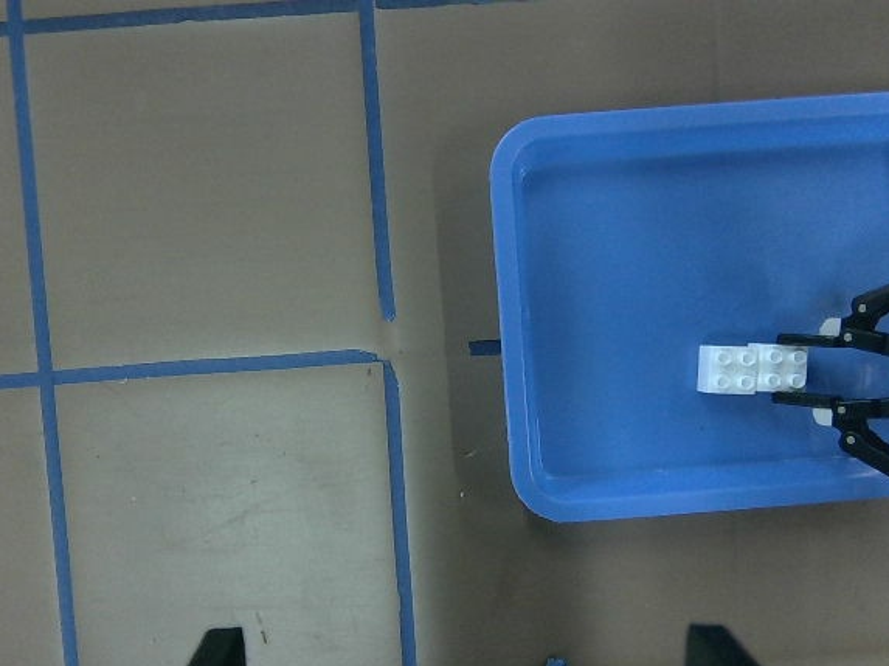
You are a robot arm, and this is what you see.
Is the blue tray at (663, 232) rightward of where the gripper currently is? Yes.
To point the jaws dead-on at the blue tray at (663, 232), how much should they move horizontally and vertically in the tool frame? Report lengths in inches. Move 6.3 inches right and 4.7 inches up.
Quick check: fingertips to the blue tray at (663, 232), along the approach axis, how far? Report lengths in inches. Roughly 13.8 inches ahead of the tips.
